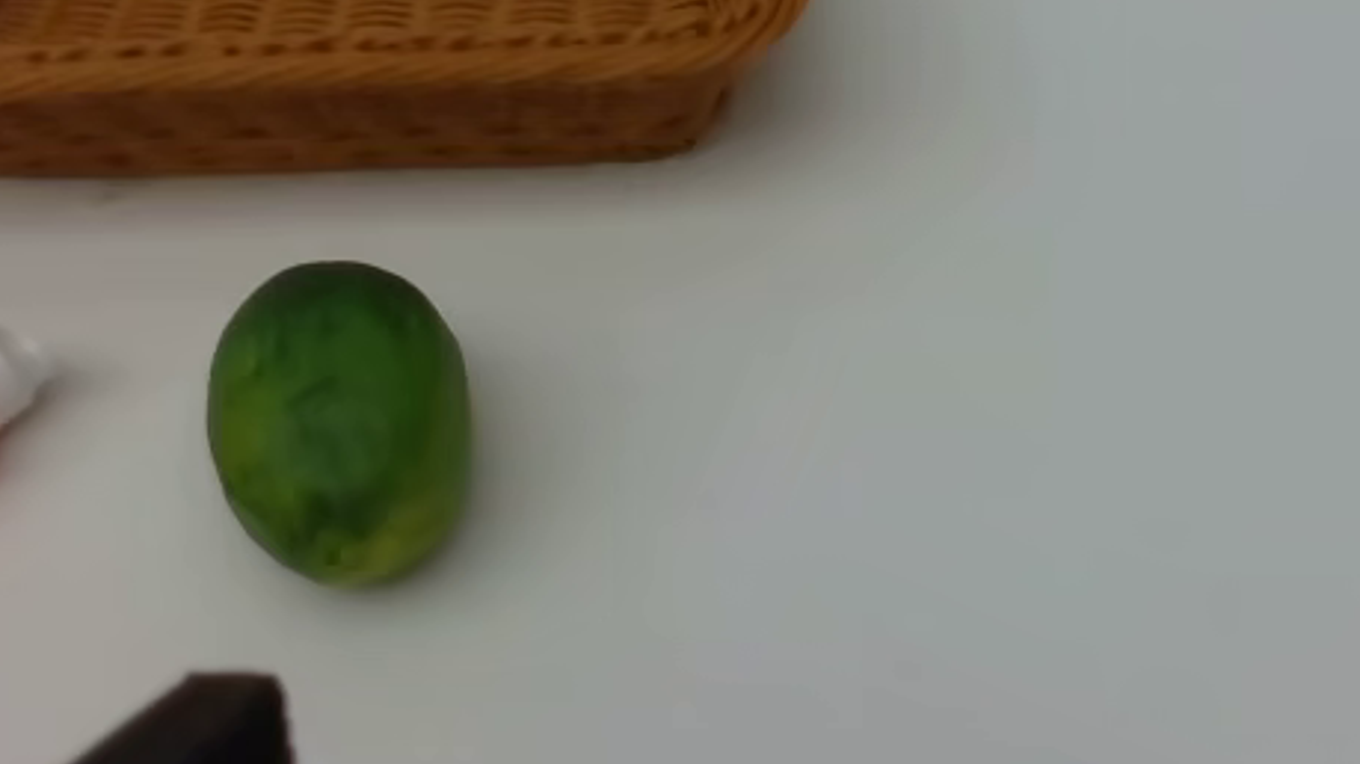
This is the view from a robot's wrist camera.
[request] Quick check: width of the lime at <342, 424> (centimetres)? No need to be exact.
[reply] Around 6 cm.
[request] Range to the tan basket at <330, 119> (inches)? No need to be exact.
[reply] Around 20 in.
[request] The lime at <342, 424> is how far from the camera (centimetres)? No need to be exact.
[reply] Around 41 cm.
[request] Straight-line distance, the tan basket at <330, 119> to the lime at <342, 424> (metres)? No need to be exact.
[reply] Around 0.13 m.
